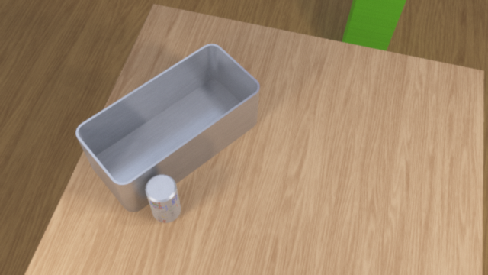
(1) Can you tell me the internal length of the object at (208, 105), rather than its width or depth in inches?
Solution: 15.6 in.
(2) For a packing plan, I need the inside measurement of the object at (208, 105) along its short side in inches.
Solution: 7.1 in.
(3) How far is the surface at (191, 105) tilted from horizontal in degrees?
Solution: 0°.
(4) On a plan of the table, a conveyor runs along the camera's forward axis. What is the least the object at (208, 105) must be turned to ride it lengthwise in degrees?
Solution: 47°.
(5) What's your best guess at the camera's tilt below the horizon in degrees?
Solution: 59°.
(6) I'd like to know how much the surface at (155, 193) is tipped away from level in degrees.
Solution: 1°.
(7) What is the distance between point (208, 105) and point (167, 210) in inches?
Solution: 13.3 in.
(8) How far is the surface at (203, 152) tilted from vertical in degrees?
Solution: 0°.
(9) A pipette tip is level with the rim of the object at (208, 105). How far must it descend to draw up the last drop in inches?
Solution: 5.5 in.
